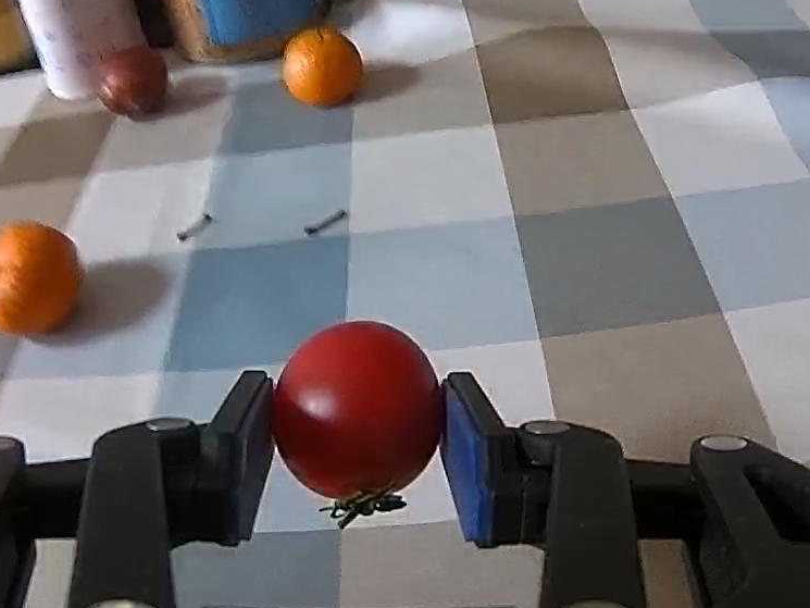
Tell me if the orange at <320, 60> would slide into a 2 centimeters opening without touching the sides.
no
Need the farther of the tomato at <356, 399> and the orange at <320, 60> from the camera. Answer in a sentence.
The orange is the farther one.
